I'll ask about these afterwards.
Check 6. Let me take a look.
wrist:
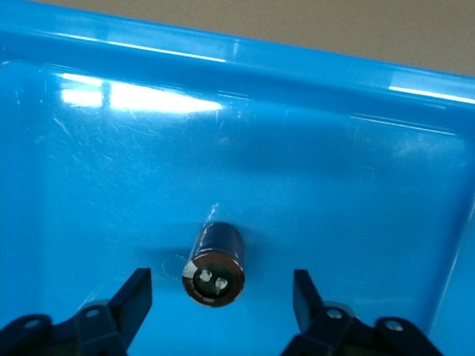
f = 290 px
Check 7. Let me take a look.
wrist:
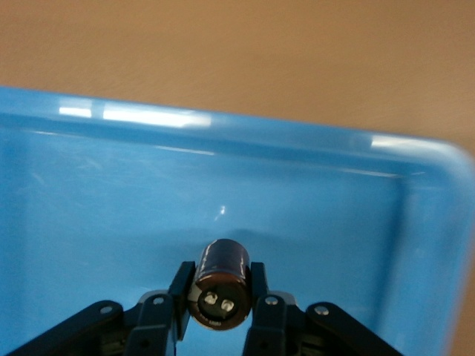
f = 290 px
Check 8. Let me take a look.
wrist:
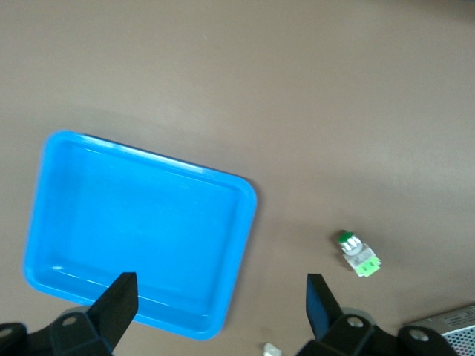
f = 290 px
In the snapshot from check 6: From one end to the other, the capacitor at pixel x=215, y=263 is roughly 4.8 centimeters.
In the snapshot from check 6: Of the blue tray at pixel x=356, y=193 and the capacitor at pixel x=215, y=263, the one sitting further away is the blue tray.
